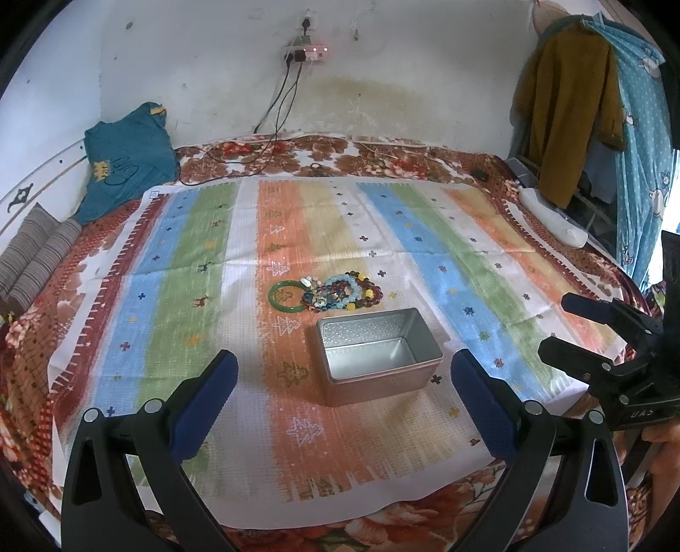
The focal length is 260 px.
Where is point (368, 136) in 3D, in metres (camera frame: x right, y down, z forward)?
(0.108, -0.647, 1.047)

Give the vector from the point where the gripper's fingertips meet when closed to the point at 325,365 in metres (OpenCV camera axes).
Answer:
(-0.020, 0.057, 0.141)

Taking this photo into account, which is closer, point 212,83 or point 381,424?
point 381,424

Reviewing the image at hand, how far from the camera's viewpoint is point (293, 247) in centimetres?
52.5

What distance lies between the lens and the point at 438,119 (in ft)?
3.344

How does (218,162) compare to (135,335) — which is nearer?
(135,335)

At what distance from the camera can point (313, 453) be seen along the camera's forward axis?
0.793 feet

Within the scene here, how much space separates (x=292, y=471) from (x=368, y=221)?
56.0cm

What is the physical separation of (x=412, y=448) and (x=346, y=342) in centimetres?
17.3

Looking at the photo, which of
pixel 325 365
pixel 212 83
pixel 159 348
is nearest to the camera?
pixel 325 365

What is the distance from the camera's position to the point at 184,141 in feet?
2.851

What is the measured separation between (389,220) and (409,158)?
0.514 metres

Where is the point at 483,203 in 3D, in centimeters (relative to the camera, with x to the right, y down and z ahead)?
(53.2, -29.3, 86.8)

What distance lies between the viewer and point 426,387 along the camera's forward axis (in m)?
0.328

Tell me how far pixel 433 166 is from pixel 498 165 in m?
0.401

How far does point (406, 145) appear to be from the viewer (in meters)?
1.059

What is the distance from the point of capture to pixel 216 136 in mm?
902

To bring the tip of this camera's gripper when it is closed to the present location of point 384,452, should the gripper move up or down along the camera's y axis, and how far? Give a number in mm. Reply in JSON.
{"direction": "down", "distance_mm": 159}

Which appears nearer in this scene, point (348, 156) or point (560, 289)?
point (560, 289)

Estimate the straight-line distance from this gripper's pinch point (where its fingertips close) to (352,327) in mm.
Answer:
218

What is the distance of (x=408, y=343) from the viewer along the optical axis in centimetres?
37.2

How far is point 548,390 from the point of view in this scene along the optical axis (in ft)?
1.041

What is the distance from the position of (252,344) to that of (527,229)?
97.4 cm

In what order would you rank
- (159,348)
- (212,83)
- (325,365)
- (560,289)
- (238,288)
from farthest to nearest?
(212,83)
(560,289)
(238,288)
(159,348)
(325,365)

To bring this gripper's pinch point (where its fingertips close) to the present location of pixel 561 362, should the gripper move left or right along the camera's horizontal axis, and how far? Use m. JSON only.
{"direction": "right", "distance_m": 0.129}

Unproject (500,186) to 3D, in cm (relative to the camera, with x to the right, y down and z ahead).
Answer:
(72.2, -43.5, 99.7)

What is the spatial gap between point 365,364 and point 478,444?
0.190 metres
